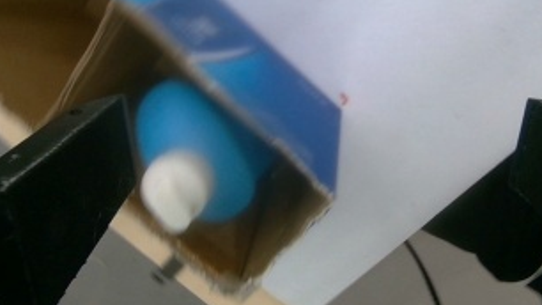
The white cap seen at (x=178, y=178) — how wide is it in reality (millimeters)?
The width of the white cap seen at (x=178, y=178) is 32 millimeters.
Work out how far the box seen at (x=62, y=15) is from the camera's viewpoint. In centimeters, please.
The z-distance from the camera to the box seen at (x=62, y=15) is 34.0 centimeters.
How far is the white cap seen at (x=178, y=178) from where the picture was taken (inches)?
Seen from the camera, the white cap seen at (x=178, y=178) lies at a depth of 6.9 inches.
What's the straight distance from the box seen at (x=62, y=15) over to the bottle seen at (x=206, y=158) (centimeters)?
distance from the box seen at (x=62, y=15) to the bottle seen at (x=206, y=158) is roughly 24.1 centimeters
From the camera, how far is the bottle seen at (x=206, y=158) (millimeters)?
Looking through the camera, the bottle seen at (x=206, y=158) is about 191 millimeters away.
